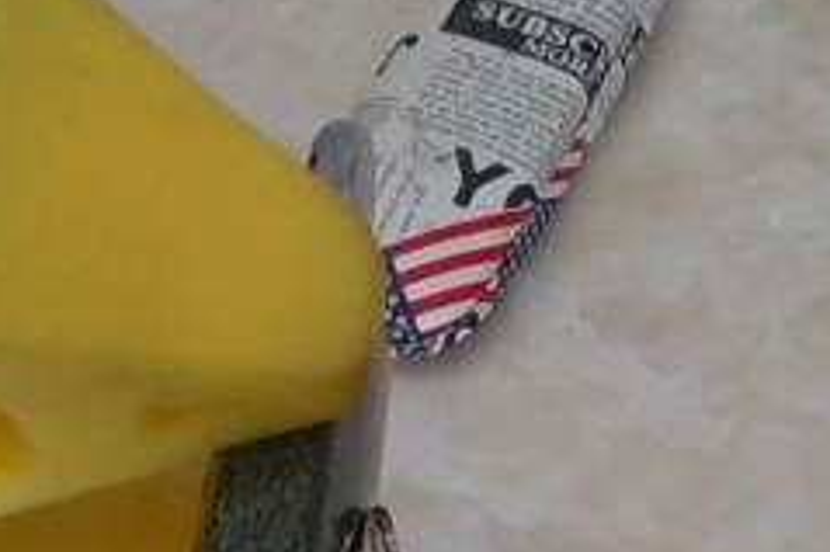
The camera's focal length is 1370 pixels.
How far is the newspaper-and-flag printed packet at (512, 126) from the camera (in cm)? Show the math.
Actual span ≈ 6.4 cm
Edges: (389, 49), (580, 169)
Span in the image = √((580 − 389)² + (169 − 49)²) = 226 px
Depth = focal length × actual span / span in the image = 1370 × 6.4 / 226 = 38.8 cm
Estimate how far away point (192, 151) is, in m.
0.093
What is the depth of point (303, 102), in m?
0.442
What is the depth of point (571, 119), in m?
0.371
